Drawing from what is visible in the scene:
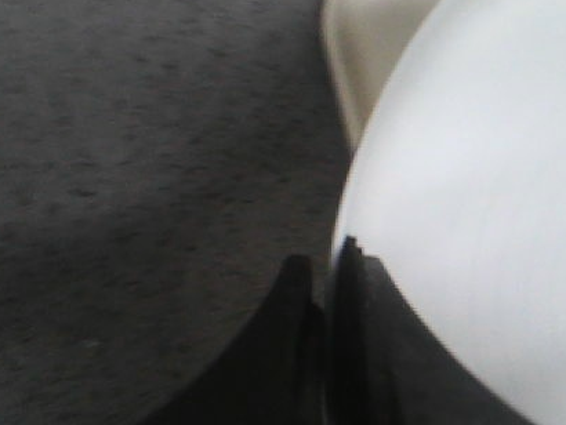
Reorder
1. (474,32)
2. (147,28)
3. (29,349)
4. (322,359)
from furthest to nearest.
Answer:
1. (147,28)
2. (29,349)
3. (474,32)
4. (322,359)

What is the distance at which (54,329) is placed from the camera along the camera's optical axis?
0.220m

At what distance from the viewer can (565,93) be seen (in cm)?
16.4

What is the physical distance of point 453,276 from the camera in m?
0.161

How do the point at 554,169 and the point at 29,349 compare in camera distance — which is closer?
the point at 554,169

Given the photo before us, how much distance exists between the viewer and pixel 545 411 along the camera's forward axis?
17.0cm

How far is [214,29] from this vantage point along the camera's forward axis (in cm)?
25.0

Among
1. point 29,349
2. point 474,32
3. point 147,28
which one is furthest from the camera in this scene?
point 147,28

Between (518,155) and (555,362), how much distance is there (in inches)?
2.08

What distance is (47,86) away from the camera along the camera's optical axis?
23.2 cm

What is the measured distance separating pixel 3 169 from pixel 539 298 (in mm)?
167

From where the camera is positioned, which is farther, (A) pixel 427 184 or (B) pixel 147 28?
(B) pixel 147 28

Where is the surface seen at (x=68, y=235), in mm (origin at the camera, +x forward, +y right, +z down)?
(226, -68, 7)

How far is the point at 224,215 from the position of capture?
23.8cm

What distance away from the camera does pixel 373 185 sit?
15.1cm

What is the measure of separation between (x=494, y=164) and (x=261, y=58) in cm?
11.8

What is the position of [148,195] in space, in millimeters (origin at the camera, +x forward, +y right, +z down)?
(234, -45, -6)

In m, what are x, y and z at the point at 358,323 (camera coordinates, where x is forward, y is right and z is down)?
(0.098, 0.011, 0.016)

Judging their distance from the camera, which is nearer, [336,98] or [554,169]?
[554,169]

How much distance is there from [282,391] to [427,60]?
98mm

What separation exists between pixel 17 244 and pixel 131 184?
0.128 ft

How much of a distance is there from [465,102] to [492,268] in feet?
0.134

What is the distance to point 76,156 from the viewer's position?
0.756ft
